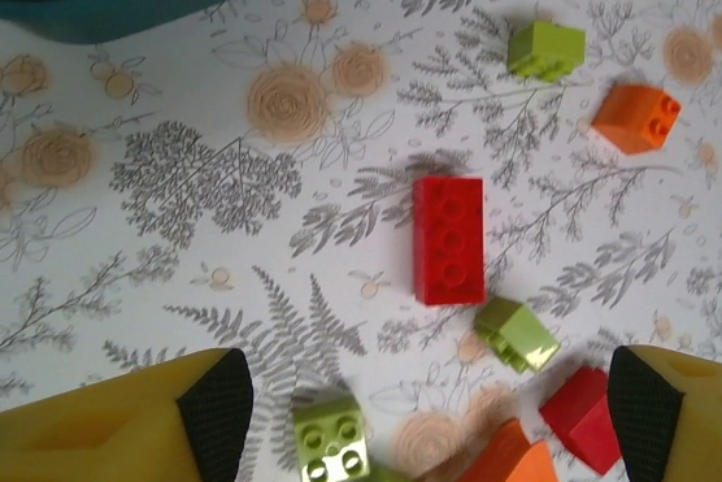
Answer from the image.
In a frame centered on the light green lego at pixel [521, 341] with image x pointing right, is the x coordinate of the orange lego at pixel [636, 118] negative or positive?
=> Positive
Horizontally speaking, is the red lego at pixel [448, 235] between the orange lego at pixel [636, 118] and the right edge of the image?
=> No
If every pixel's y were replaced by height minus y, which side would the light green lego at pixel [521, 341] land on, left or right?
=> Right
